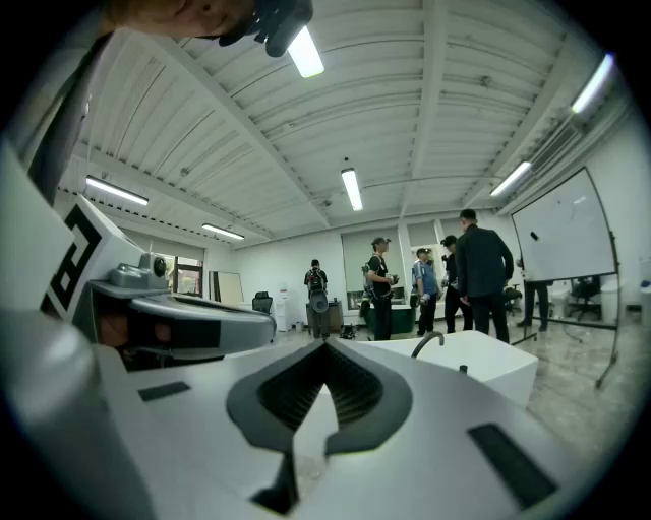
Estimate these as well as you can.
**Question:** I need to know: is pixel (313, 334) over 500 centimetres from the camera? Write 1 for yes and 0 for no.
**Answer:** 0

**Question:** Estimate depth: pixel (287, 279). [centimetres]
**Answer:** Roughly 434.8 centimetres.

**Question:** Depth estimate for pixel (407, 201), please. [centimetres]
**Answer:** Roughly 294.7 centimetres.

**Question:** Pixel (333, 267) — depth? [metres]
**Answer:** Roughly 4.083 metres.

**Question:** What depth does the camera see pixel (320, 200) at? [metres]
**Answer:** Roughly 2.709 metres.

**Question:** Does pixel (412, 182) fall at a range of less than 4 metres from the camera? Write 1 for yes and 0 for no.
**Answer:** 1

